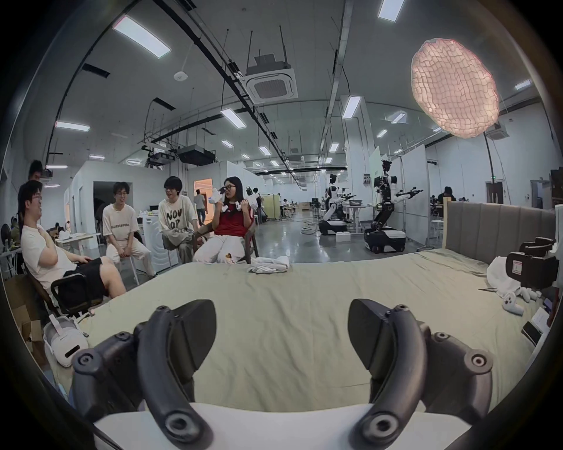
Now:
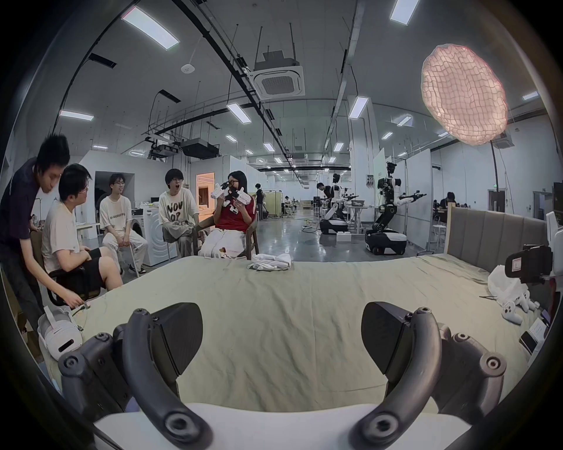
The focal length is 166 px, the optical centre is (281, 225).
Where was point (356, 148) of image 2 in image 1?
[351, 148]
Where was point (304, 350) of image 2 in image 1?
[302, 348]
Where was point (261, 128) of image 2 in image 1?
[256, 132]
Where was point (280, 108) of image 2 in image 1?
[274, 111]
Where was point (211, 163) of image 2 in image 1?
[208, 169]
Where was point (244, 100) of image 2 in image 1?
[238, 105]
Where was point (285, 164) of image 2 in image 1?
[282, 167]
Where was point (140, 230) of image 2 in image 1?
[141, 238]
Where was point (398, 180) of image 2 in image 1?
[393, 178]
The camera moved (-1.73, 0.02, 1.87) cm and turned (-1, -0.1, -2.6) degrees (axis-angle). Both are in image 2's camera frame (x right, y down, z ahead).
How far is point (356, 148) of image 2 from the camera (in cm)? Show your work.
Same point in image 1: (351, 148)
Lens distortion: too large to triangulate
Depth by eye ≈ 538.7 cm
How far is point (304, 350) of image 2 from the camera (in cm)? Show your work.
Same point in image 1: (302, 348)
Lens distortion: too large to triangulate
Depth by eye ≈ 33.6 cm
